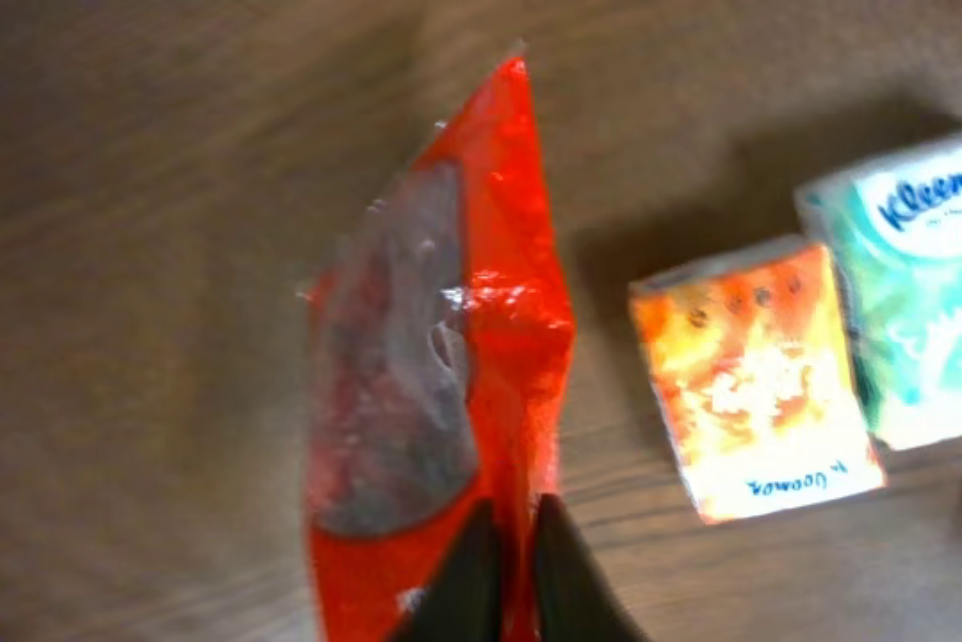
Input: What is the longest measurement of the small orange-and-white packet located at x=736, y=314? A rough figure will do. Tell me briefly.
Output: Around 75 mm long.
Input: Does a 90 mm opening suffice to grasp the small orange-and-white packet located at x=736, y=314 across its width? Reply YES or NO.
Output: YES
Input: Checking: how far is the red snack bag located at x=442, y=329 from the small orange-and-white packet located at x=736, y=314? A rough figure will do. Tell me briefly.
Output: It comes to 77 mm.
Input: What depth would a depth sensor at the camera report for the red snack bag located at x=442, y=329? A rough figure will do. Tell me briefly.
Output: Roughly 141 mm.
